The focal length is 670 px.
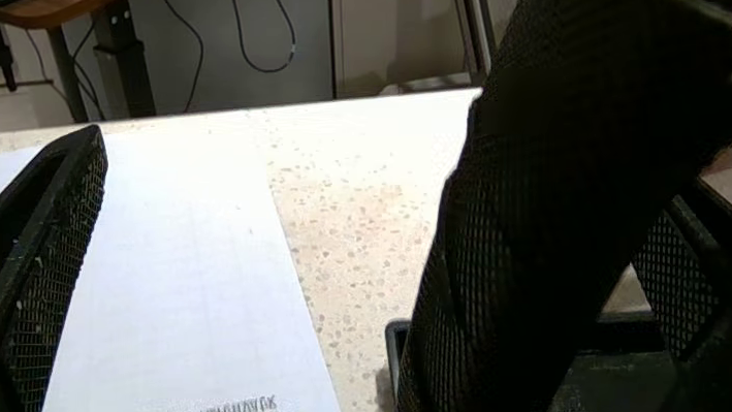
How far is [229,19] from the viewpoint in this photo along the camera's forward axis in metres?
1.58

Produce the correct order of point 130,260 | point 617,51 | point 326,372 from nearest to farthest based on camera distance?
point 617,51
point 326,372
point 130,260

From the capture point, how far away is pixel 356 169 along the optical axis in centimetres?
35.0

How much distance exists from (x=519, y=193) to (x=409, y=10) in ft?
5.61

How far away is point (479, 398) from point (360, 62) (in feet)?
5.65

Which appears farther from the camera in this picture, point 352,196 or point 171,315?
point 352,196

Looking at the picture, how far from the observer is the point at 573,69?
0.07 metres

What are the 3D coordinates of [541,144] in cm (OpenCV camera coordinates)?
(1.9, -0.7, 7.4)

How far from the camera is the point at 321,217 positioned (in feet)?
1.05

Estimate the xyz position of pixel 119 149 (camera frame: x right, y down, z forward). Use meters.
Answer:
(-0.139, -0.032, 0.367)

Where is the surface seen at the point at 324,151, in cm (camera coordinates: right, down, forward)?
(-2.3, -3.0, 36.6)

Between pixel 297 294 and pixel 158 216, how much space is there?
88 mm

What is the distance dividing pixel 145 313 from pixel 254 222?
0.07 metres

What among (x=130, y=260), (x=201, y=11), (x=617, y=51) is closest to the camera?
(x=617, y=51)

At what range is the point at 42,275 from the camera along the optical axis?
3.60 inches

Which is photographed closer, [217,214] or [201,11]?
[217,214]

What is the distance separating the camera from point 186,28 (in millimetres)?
1565

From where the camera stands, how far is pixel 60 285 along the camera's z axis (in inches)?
3.91

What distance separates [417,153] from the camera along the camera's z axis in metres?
0.36

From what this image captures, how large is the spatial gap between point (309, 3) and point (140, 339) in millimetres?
1468

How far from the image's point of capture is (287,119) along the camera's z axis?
394mm

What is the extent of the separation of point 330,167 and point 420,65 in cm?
150.3

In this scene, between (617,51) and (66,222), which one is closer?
(617,51)
